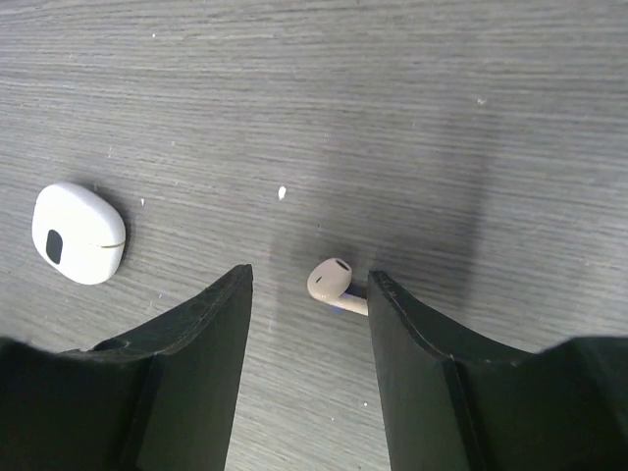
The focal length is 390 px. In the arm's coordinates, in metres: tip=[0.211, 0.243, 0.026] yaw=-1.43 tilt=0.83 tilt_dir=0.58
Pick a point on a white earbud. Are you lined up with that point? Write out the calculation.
White earbud: at (330, 279)
Where the gripper would land if lowered vertically: (311, 279)
Gap right in the image ≈ 0.007 m
Gap up in the image ≈ 0.001 m
Image right, in the arm's axes = (cos(yaw), sin(yaw)) = (cos(-1.43), sin(-1.43)) = (0.140, -0.990)
Image up, in the arm's axes = (-sin(yaw), cos(yaw)) = (0.990, 0.140)
Move = gap right × image right + gap up × image up = 0.007 × (0.140, -0.990) + 0.001 × (0.990, 0.140) = (0.002, -0.007) m
Target = tip + move = (0.211, 0.243) + (0.002, -0.007) = (0.213, 0.236) m
Distance to move = √(0.002² + (-0.007)²) = 0.007 m
Lined up (within 0.02 m)? 0.007 < 0.02, so yes
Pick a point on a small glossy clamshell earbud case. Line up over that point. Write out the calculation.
Small glossy clamshell earbud case: at (79, 233)
Where the gripper would land if lowered vertically: (311, 279)
Gap right in the image ≈ -0.115 m
Gap up in the image ≈ 0.013 m
Image right, in the arm's axes = (cos(yaw), sin(yaw)) = (cos(-1.43), sin(-1.43)) = (0.140, -0.990)
Image up, in the arm's axes = (-sin(yaw), cos(yaw)) = (0.990, 0.140)
Move = gap right × image right + gap up × image up = -0.115 × (0.140, -0.990) + 0.013 × (0.990, 0.140) = (-0.003, 0.116) m
Target = tip + move = (0.211, 0.243) + (-0.003, 0.116) = (0.208, 0.359) m
Distance to move = √((-0.003)² + 0.116²) = 0.116 m
Lined up before the move (within 0.02 m)? 0.116 ≥ 0.02, so no
